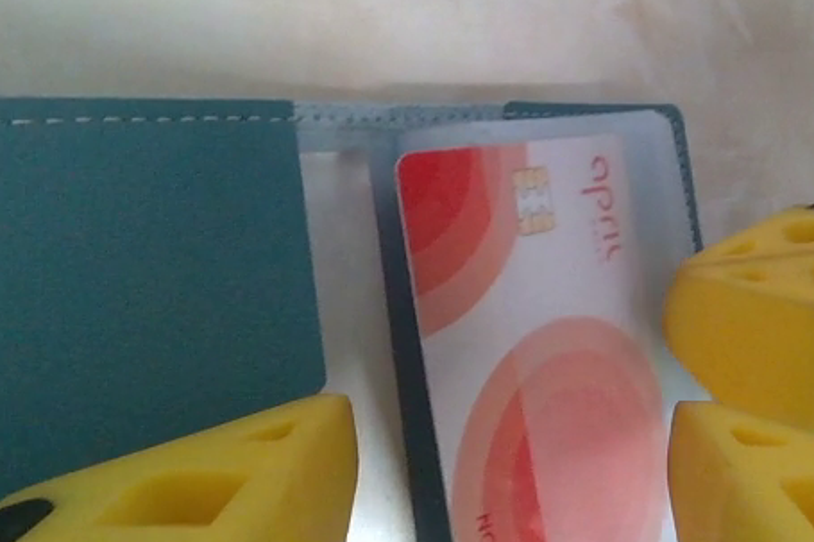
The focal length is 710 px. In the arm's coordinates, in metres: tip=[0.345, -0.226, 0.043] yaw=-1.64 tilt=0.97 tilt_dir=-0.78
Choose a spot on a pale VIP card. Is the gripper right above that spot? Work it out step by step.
Pale VIP card: pixel (541, 331)
Going straight down, the gripper lands at: (437, 423)
Offset right in the image ≈ 0.019 m
Offset up in the image ≈ 0.013 m
Image right, in the arm's axes = (cos(yaw), sin(yaw)) = (cos(-1.64), sin(-1.64)) = (-0.069, -0.998)
Image up, in the arm's axes = (-sin(yaw), cos(yaw)) = (0.998, -0.069)
Move = offset right * image right + offset up * image up = 0.019 * (-0.069, -0.998) + 0.013 * (0.998, -0.069) = (0.012, -0.020) m
Target = tip + move = (0.345, -0.226) + (0.012, -0.020) = (0.357, -0.246) m
Distance to move = sqrt(0.012^2 + (-0.020)^2) = 0.023 m
Lined up (within 0.02 m)? 0.023 >= 0.02, so no
